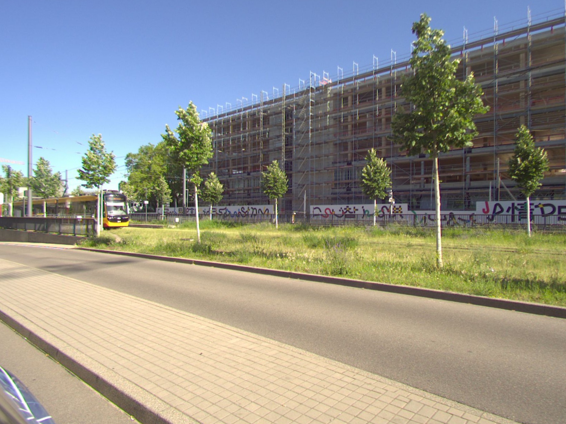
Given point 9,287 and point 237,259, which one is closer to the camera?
point 9,287

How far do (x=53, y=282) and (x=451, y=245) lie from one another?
51.6 feet

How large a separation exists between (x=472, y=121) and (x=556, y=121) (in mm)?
34935

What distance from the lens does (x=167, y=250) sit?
14375mm

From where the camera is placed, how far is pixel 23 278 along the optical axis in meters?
8.57

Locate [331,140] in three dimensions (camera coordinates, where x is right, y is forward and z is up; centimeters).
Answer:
(708, 5150, 1004)

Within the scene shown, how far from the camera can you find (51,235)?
2314cm

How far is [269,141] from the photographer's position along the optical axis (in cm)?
6174

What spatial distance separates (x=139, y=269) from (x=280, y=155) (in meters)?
51.6

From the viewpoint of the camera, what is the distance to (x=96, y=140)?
71.5ft

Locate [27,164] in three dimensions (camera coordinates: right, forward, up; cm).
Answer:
(-2210, 3212, 401)

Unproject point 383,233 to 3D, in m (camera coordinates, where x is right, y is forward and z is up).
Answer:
(6.65, 23.28, -1.36)

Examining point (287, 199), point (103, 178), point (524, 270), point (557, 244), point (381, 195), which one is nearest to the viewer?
point (524, 270)

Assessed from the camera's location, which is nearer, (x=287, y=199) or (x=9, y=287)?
(x=9, y=287)

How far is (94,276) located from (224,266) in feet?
10.6

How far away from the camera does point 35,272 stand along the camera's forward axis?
9.67 m

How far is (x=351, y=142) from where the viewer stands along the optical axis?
169 ft

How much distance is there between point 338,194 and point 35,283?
44814 mm

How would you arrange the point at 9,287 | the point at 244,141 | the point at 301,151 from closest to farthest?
the point at 9,287 → the point at 301,151 → the point at 244,141

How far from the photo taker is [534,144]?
19530 millimetres

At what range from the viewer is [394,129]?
9.26 m

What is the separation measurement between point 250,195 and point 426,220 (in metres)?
34.0
